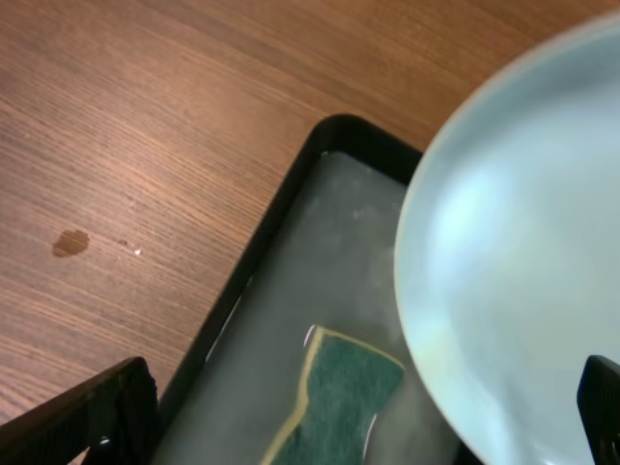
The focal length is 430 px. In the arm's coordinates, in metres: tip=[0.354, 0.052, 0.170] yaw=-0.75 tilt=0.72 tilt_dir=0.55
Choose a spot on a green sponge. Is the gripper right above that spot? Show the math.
Green sponge: pixel (350, 375)
Where the gripper would land: (299, 349)
Gap right in the picture ≈ 0.033 m
Gap up in the picture ≈ -0.016 m
Picture right, in the arm's axes = (cos(yaw), sin(yaw)) = (cos(-0.75), sin(-0.75)) = (0.732, -0.682)
Picture up, in the arm's axes = (-sin(yaw), cos(yaw)) = (0.682, 0.732)
Move = gap right · picture right + gap up · picture up = 0.033 · (0.732, -0.682) + (-0.016) · (0.682, 0.732) = (0.013, -0.034) m
Target = tip + move = (0.354, 0.052) + (0.013, -0.034) = (0.367, 0.018) m
Distance to move = √(0.013² + (-0.034)²) = 0.036 m
Lined up (within 0.02 m)? 0.036 ≥ 0.02, so no
